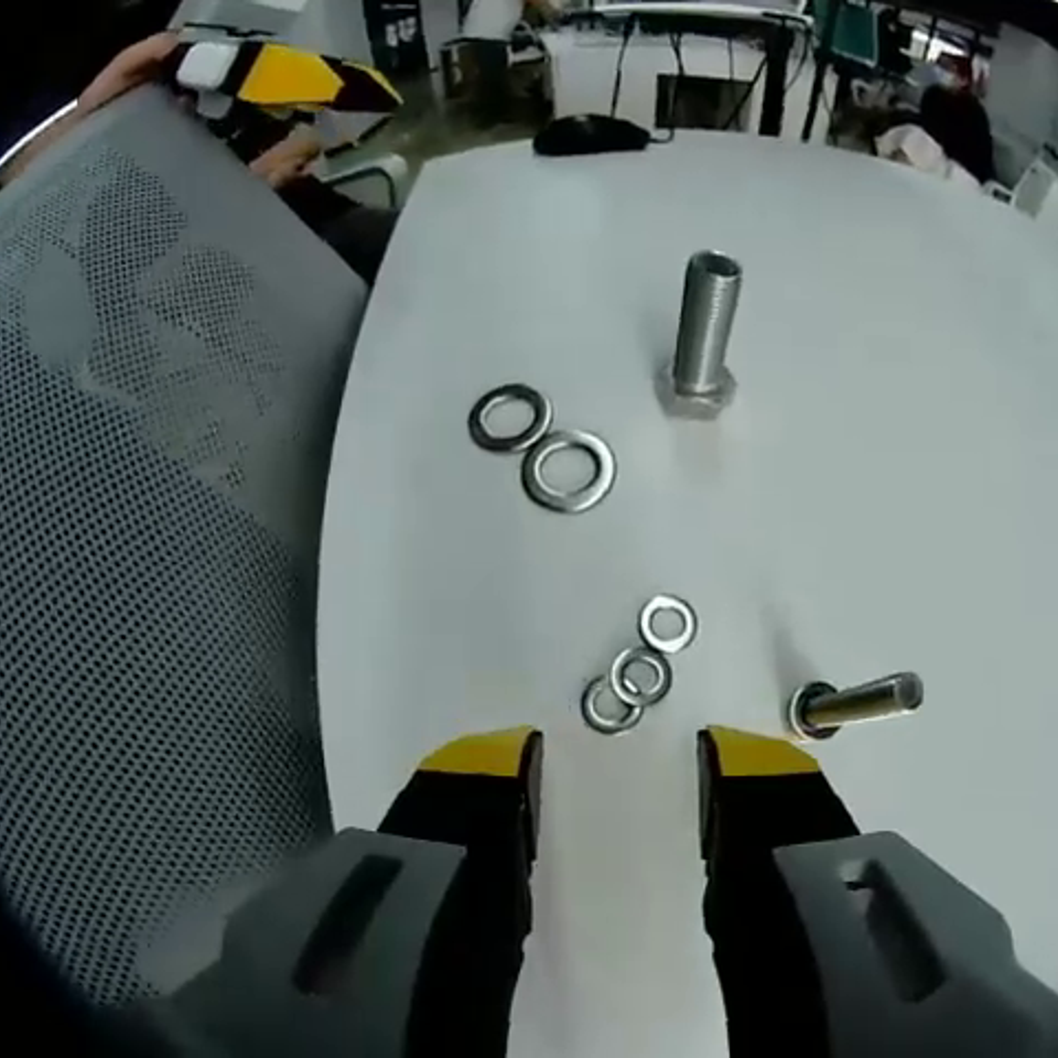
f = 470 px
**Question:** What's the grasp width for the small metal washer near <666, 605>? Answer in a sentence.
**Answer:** Side to side, the width of the small metal washer near <666, 605> is about 1.9 cm.

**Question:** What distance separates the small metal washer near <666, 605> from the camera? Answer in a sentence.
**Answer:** The picture puts the small metal washer near <666, 605> at a depth of 15.5 cm.

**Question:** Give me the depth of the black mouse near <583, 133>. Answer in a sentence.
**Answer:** Measured from the camera, the black mouse near <583, 133> is 32.4 cm away.

